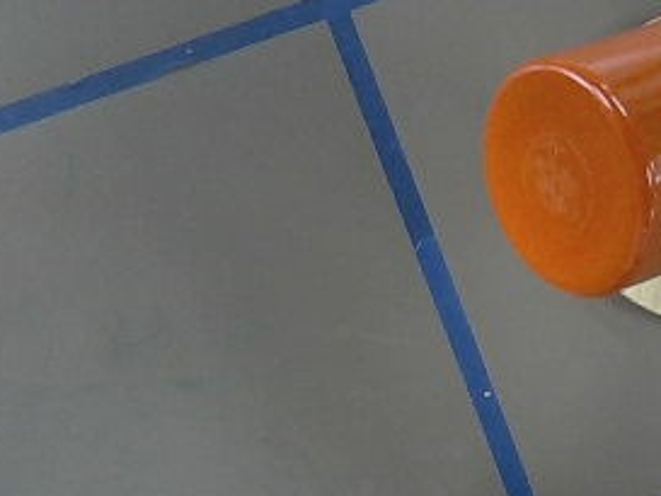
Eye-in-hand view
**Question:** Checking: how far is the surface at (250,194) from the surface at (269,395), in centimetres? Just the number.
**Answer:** 8.1

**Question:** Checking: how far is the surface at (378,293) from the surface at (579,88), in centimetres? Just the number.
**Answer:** 18.4

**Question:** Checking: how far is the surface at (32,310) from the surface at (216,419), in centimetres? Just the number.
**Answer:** 8.4

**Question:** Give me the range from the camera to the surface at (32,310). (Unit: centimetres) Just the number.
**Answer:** 46.4

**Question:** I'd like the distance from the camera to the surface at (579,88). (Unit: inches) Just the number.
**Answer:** 11.2

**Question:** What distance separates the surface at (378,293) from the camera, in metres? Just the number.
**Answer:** 0.453

